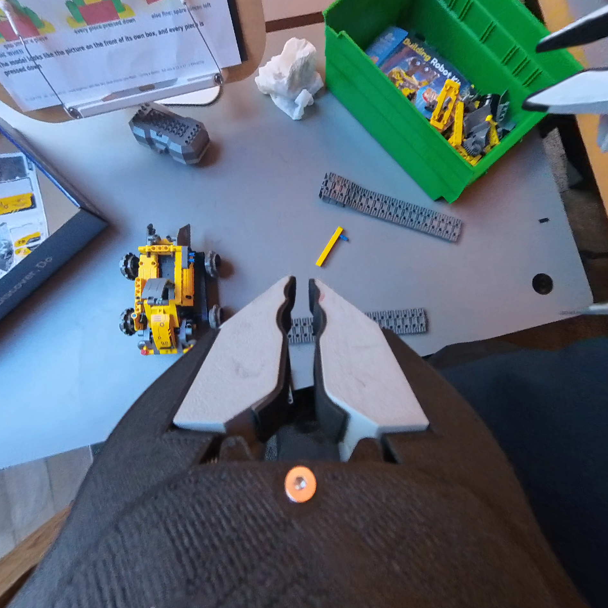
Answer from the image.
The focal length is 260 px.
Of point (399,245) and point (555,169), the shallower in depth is point (399,245).
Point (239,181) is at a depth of 412 millimeters.
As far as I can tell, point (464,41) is 404 millimeters from the camera.
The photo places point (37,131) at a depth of 402 millimeters.
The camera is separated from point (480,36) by 387 millimeters.
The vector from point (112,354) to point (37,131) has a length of 368 millimeters.
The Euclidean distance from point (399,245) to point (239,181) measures 275 millimeters.
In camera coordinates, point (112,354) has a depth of 383 millimeters.
